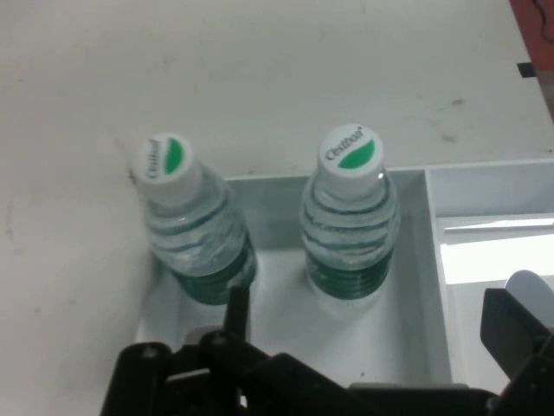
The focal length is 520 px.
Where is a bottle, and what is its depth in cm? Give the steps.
Pixel: (196, 231)
Edge pixels: (148, 236), (235, 200)
Span in pixels = √((235 - 148)² + (236 - 200)²) = 94 px
Real span ≈ 5.4 cm
Distance from the camera = focal length · real span / span in pixels = 520 · 5.4 / 94 = 29.9 cm
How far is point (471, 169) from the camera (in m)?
0.373
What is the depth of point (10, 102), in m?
0.542
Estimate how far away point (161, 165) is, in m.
0.256
